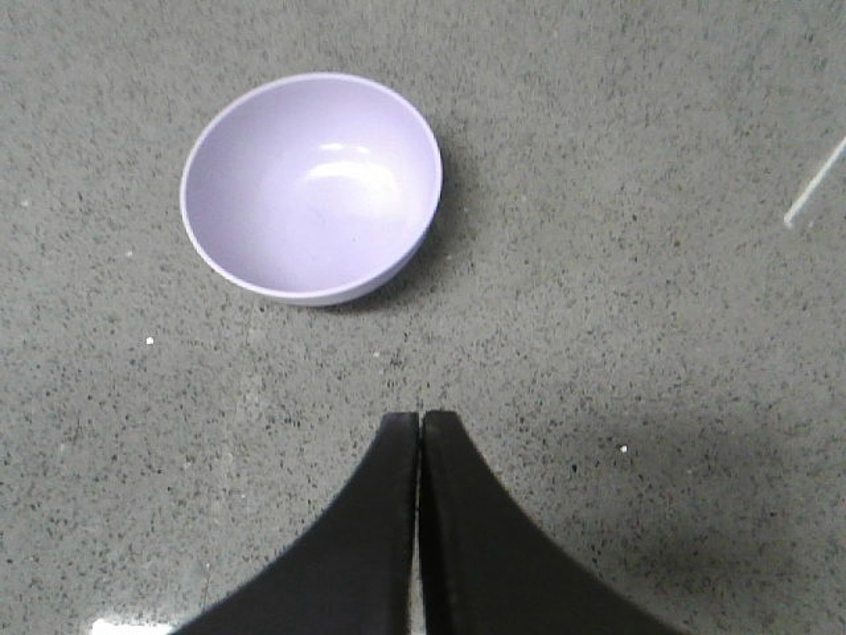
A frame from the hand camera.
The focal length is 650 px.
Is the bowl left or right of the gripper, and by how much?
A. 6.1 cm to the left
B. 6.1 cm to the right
A.
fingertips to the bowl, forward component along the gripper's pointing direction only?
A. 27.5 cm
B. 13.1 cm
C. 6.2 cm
A.
